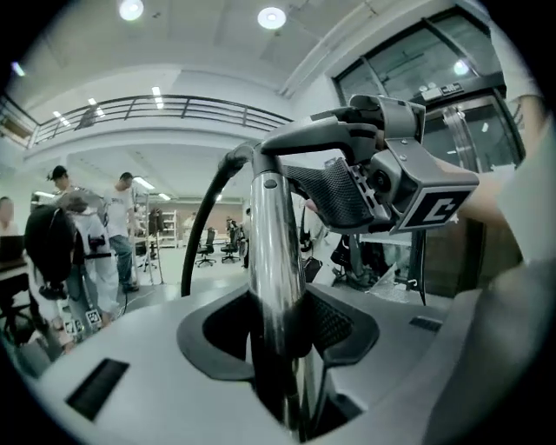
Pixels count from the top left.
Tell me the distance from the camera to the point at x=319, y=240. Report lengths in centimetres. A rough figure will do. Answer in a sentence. It's 207 cm away.
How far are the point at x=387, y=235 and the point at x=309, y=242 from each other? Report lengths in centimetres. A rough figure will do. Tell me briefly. Somewhere around 146 cm.
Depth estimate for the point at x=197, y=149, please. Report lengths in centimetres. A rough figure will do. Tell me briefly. Close to 205 cm.
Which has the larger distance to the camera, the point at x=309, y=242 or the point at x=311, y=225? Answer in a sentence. I think the point at x=309, y=242.
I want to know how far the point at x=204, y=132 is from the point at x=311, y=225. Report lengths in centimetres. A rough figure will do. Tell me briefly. approx 258 cm
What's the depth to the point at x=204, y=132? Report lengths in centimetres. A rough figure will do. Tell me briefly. Roughly 196 cm.
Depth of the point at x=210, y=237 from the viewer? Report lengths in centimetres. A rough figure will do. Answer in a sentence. Its depth is about 406 cm.
